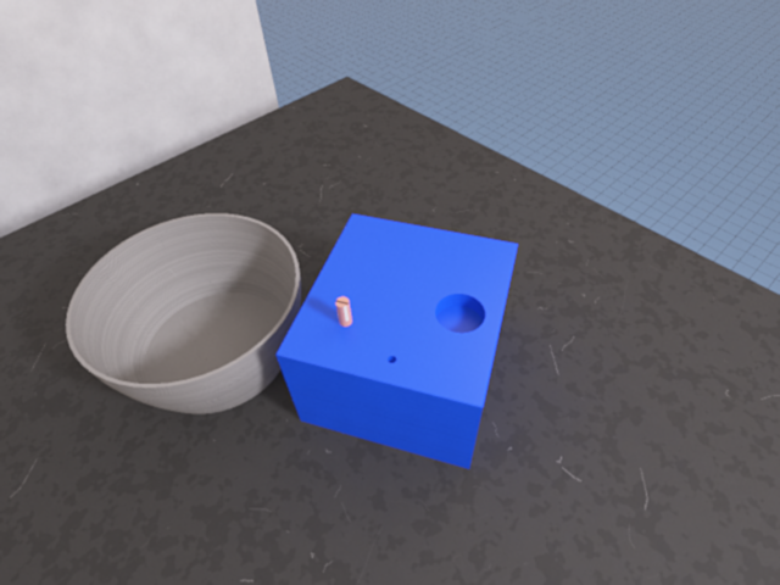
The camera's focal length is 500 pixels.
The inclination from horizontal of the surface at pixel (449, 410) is 90 degrees.
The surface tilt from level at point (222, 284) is 67 degrees.
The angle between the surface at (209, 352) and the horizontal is 0 degrees.
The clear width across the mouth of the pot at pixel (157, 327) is 123 mm.
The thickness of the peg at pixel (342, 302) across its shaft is 6 mm.
